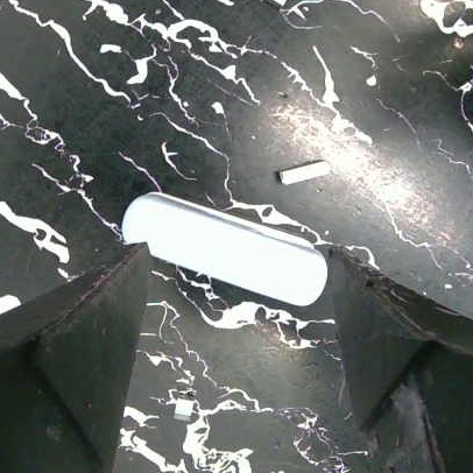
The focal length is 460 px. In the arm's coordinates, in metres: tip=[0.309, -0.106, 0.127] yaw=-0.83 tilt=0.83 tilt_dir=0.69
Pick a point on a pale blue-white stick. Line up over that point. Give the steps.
Pale blue-white stick: pixel (225, 247)
Where the gripper would land: (230, 231)
Offset right in the image ≈ -0.002 m
Offset up in the image ≈ -0.008 m
Image right, in the arm's axes = (cos(yaw), sin(yaw)) = (cos(-0.83), sin(-0.83)) = (0.675, -0.738)
Image up, in the arm's axes = (-sin(yaw), cos(yaw)) = (0.738, 0.675)
Move = offset right × image right + offset up × image up = -0.002 × (0.675, -0.738) + (-0.008) × (0.738, 0.675) = (-0.007, -0.004) m
Goal = tip + move = (0.309, -0.106) + (-0.007, -0.004) = (0.302, -0.110) m
Length of the move = √((-0.007)² + (-0.004)²) = 0.008 m
Lined up already (within 0.02 m)? 0.008 < 0.02, so yes
